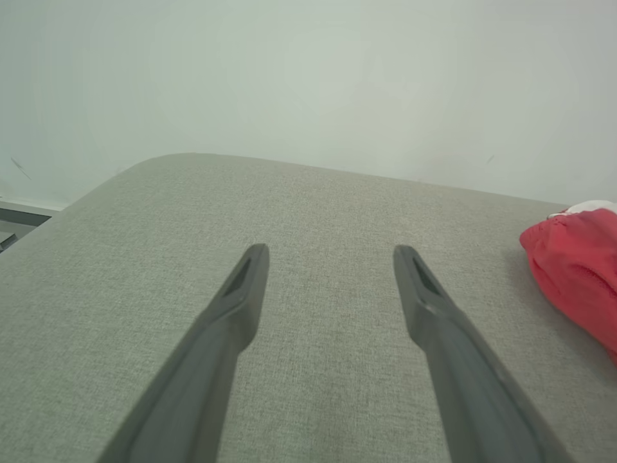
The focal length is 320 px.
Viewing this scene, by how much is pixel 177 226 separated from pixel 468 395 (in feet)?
0.940

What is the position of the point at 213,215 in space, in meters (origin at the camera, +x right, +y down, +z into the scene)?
(-0.095, -0.015, 0.315)

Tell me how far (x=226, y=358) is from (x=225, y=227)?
9.20 inches

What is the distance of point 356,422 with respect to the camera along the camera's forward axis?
0.165 meters

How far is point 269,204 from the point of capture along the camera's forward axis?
13.24 inches

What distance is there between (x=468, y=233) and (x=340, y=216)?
0.437ft

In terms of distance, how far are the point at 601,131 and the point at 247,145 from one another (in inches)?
25.91

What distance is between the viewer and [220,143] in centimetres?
63.4

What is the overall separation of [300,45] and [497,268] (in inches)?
18.54

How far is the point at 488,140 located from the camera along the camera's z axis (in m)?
0.565

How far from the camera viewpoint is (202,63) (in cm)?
56.6

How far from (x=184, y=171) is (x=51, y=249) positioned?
184 millimetres

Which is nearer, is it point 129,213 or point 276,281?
point 276,281

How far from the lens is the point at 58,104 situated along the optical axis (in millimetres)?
637

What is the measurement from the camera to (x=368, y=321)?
0.215 meters

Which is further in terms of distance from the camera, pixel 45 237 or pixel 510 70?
pixel 510 70

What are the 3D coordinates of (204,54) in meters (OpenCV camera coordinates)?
(-0.183, -0.311, 0.559)

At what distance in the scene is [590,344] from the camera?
209 mm

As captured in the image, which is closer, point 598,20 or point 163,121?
point 598,20

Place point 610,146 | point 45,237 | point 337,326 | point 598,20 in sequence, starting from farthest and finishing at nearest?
point 610,146 > point 598,20 > point 45,237 > point 337,326

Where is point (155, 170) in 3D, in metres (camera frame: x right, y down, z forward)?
(-0.199, -0.079, 0.413)

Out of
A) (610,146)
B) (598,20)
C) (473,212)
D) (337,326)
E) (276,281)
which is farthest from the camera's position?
(610,146)

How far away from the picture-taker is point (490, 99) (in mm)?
532
